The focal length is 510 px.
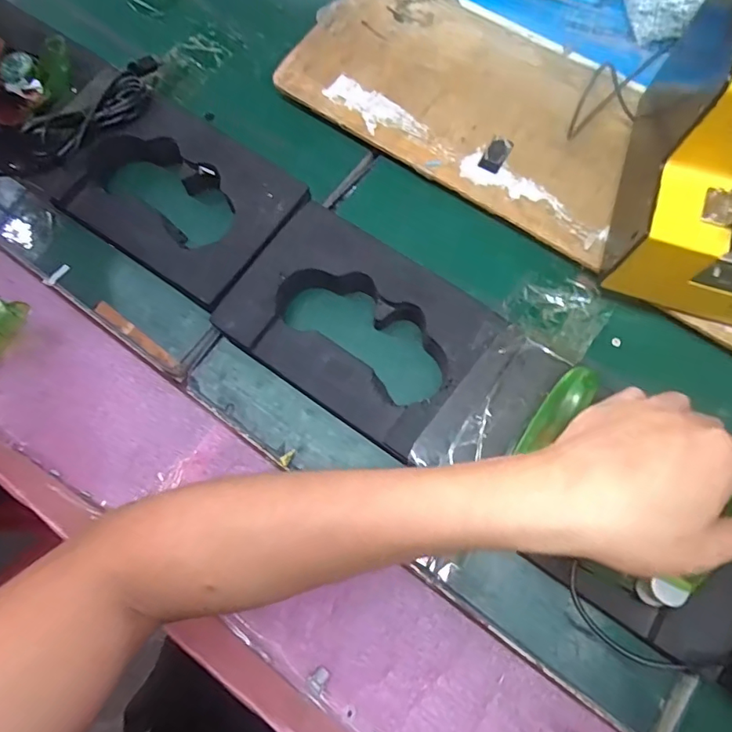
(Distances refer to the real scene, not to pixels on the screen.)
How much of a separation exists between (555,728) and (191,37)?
27.20 inches

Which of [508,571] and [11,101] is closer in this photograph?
[508,571]

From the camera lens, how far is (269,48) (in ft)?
1.610

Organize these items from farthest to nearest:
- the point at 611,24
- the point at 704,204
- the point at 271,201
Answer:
the point at 611,24 > the point at 271,201 > the point at 704,204

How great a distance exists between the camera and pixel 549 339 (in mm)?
397

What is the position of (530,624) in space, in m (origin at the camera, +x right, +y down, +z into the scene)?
(0.110, 0.172, 0.340)

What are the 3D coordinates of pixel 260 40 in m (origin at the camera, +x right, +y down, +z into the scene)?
(-0.102, -0.315, 0.492)

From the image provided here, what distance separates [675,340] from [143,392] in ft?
1.507

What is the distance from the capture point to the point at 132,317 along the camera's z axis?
1.382ft

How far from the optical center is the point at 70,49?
1.401 ft

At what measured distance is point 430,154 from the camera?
0.432 m

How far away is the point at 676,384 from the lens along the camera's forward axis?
389 millimetres

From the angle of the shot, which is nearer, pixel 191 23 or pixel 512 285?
pixel 512 285

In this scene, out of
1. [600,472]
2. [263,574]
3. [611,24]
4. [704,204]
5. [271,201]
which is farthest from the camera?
[611,24]

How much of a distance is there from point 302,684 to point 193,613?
194 millimetres

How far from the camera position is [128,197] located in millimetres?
427

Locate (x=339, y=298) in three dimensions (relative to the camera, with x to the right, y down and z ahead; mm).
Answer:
(-21, -55, 412)

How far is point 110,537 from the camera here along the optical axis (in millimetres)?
278

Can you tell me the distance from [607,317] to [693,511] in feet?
0.653

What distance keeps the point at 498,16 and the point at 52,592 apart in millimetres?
572

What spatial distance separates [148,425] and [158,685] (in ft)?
0.813

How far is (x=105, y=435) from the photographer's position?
0.483 m

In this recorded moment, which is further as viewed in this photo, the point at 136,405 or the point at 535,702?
the point at 136,405
